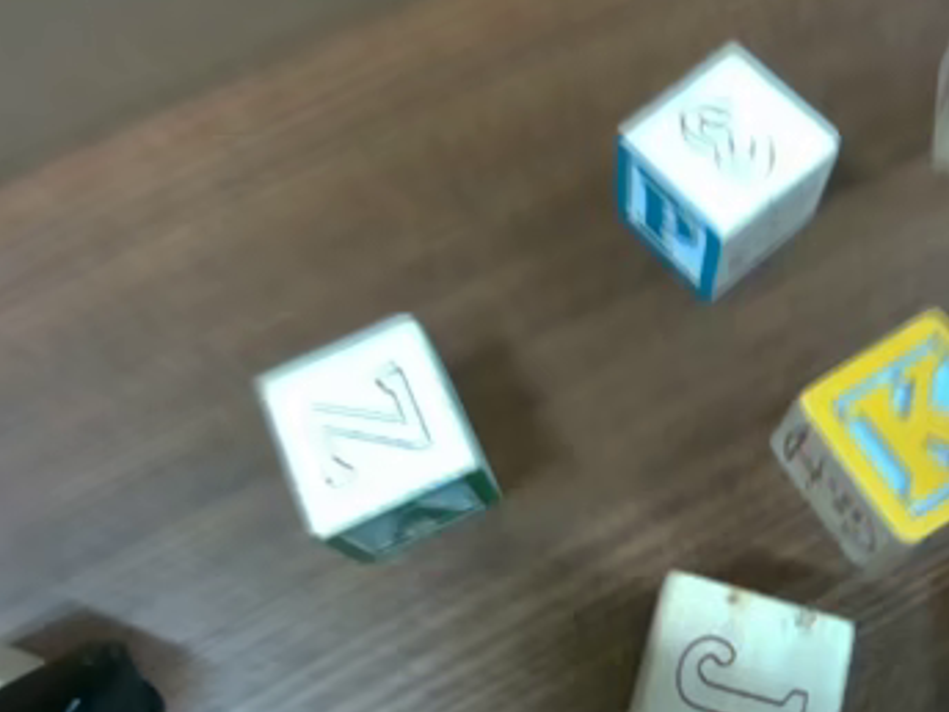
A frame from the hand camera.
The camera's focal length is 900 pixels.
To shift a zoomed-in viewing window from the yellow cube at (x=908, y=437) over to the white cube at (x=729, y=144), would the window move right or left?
left
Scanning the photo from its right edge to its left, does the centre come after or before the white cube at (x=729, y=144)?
after
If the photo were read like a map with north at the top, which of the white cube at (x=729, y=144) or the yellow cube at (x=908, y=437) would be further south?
the yellow cube
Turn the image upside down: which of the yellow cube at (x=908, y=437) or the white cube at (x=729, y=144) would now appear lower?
the white cube
